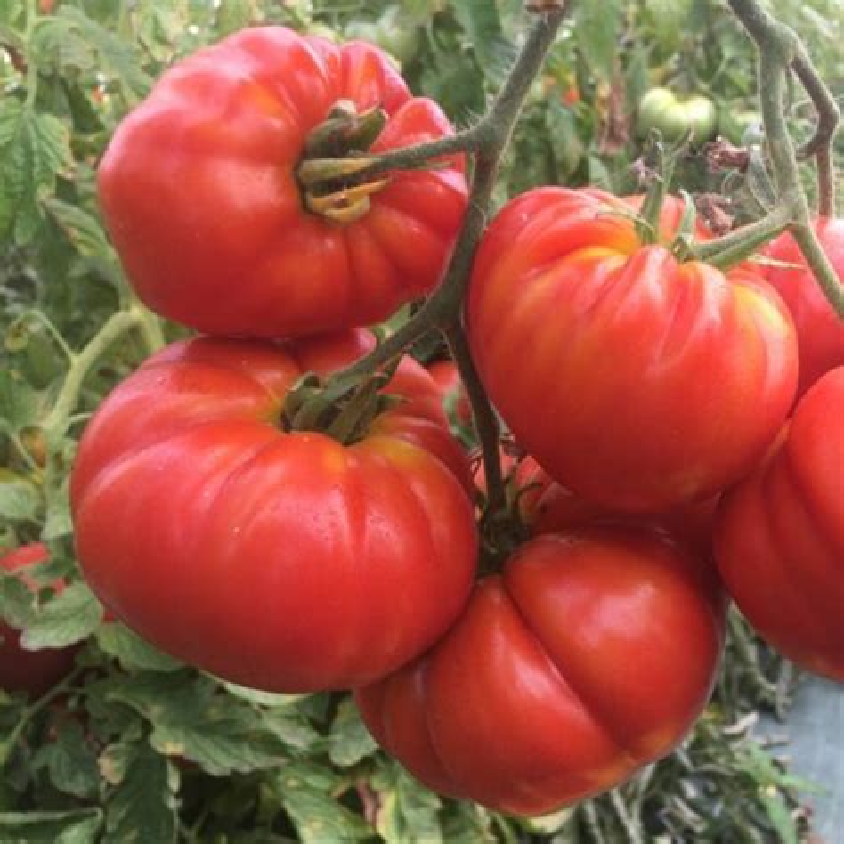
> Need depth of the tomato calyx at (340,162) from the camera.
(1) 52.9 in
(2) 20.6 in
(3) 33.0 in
(2) 20.6 in
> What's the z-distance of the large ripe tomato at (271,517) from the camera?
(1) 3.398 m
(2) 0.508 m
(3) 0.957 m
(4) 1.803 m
(2) 0.508 m
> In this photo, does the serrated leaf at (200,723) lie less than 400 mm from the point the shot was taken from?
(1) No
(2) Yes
(1) No
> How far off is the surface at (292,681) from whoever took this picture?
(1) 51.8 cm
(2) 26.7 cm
(1) 51.8 cm
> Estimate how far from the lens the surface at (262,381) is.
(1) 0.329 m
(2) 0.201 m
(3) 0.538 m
(3) 0.538 m
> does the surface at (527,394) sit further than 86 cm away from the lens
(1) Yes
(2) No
(2) No
